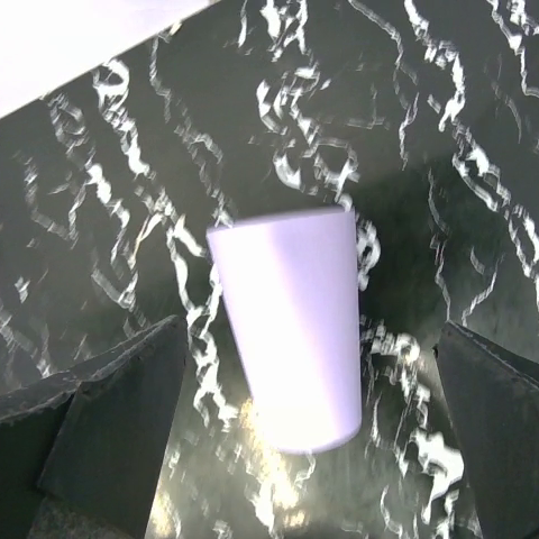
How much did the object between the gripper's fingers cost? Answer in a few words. Can't tell from the photo.
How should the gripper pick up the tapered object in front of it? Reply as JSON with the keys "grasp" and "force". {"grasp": "close the two fingers on opposite sides of its body", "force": "gentle"}
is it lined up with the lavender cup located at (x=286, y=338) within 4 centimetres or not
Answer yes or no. No.
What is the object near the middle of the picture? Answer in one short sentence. It is a smooth, pale lavender object shaped like a tapered cup.
